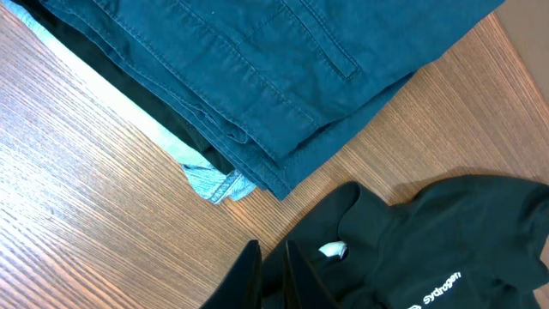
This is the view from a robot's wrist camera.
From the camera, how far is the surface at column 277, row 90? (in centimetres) 19.1 cm.
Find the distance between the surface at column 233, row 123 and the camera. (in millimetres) 186 mm.
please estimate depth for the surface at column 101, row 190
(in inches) 9.8 in.
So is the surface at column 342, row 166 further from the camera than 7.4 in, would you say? Yes.
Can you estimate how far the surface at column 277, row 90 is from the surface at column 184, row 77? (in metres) 0.063 m.
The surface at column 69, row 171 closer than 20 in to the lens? Yes.
